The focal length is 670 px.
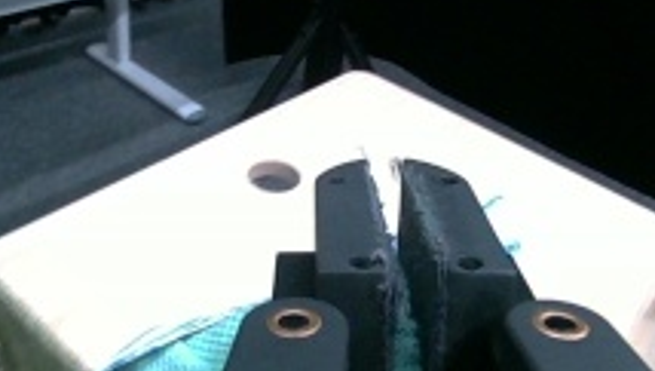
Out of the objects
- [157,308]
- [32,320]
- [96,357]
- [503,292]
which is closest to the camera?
[503,292]

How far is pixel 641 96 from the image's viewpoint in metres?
1.435

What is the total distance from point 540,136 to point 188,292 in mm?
1328

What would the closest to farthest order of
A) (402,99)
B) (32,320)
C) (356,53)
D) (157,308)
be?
1. (32,320)
2. (157,308)
3. (402,99)
4. (356,53)

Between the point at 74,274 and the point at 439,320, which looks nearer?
the point at 439,320

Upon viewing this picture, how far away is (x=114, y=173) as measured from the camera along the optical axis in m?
1.675

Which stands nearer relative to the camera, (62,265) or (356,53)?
(62,265)

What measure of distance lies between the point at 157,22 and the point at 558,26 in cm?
148.0

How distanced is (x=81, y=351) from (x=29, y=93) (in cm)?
166.6

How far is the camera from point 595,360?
66mm

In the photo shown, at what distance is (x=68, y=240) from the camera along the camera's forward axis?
52.4cm

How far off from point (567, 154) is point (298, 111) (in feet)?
3.539

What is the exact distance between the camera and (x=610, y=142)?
5.000ft

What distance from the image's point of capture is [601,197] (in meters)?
0.679

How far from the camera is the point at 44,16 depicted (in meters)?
2.251

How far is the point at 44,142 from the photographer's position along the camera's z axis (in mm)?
1739

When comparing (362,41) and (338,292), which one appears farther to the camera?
(362,41)

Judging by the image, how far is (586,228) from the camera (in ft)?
2.085

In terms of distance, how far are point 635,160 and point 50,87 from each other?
1.593 m

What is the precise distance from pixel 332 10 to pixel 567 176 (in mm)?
1266

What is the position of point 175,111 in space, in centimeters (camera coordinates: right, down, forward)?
(-43.4, -21.1, 190.6)

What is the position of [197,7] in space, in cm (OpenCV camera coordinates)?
(-50.1, -68.5, 255.4)

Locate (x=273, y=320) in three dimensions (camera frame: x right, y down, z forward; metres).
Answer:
(-0.006, 0.015, 0.072)
